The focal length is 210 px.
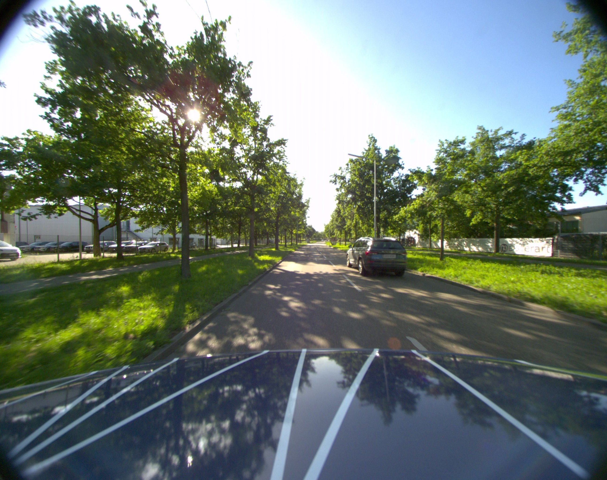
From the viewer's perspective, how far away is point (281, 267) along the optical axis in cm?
1337

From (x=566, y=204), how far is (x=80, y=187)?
29275 millimetres

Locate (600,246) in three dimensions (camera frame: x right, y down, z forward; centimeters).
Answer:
(2364, 33, 1703)

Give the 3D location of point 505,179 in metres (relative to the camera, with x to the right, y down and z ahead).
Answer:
(12.02, -3.73, 12.78)

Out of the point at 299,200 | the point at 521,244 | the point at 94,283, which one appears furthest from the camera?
the point at 299,200

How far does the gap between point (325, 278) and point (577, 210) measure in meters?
31.4

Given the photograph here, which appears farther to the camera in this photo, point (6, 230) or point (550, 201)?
point (6, 230)

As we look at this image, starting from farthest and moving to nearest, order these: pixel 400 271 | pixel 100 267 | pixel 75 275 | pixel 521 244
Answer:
pixel 521 244
pixel 100 267
pixel 75 275
pixel 400 271

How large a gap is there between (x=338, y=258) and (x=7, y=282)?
681 inches

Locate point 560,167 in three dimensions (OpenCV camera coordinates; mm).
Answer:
(13849, -4055, 11516)

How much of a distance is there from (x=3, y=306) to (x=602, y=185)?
27.2 m

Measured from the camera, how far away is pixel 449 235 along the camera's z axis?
106 feet

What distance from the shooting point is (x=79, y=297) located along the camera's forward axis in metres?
5.76

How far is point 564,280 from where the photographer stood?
7810 millimetres

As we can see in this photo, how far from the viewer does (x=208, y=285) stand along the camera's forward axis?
23.3 ft

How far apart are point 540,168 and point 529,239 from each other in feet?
38.9

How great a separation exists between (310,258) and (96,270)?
13.5 meters

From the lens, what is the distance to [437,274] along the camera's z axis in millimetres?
9067

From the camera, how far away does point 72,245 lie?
44.8 feet

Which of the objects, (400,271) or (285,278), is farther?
(285,278)

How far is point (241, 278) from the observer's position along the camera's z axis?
8372 mm

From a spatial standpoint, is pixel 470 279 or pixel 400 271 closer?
pixel 400 271

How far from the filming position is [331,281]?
8.50 metres
